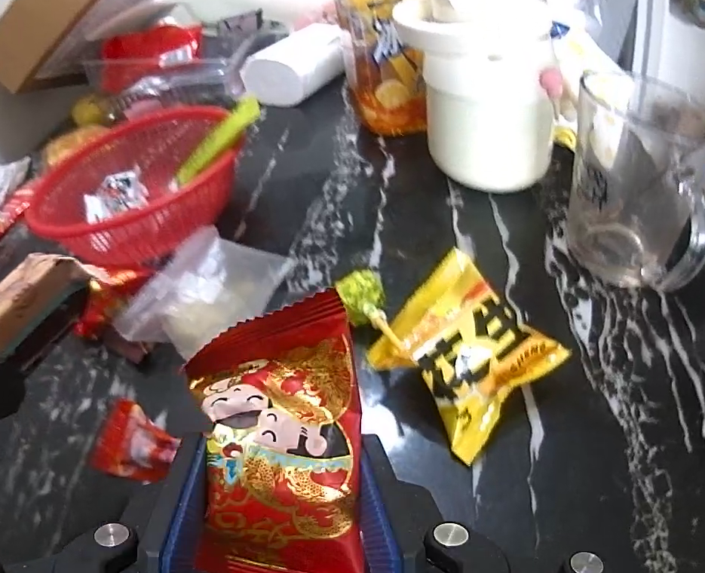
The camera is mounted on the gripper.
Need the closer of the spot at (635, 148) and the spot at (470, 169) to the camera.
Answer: spot at (635, 148)
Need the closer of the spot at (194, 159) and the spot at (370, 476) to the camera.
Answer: spot at (370, 476)
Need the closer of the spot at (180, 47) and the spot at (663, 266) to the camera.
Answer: spot at (663, 266)
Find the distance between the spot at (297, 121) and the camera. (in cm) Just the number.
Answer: 45.2
